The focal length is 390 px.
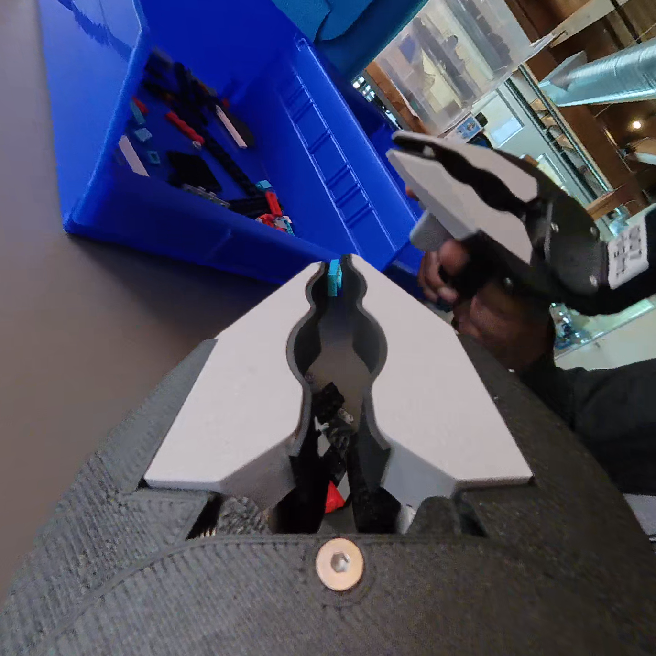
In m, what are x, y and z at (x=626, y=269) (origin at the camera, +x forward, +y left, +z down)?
(0.225, -0.181, -0.037)

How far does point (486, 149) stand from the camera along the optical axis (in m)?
0.227

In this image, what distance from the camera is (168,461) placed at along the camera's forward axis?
0.229ft

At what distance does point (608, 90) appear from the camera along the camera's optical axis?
372.7 cm

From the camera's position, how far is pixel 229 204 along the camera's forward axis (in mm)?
282

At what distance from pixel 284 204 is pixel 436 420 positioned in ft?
1.060

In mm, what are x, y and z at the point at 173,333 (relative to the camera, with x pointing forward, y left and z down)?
(198, 77, 1)

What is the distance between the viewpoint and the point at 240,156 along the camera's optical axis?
1.181ft

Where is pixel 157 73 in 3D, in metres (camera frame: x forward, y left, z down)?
(0.321, 0.145, -0.220)

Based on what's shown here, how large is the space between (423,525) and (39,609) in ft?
0.172

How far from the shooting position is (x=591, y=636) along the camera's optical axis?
0.150 feet

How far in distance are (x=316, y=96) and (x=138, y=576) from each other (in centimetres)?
39.8

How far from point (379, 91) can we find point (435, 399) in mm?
1621

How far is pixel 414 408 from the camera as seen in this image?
7.7cm

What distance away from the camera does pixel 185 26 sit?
0.341 metres

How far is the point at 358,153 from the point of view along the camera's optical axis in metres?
0.322
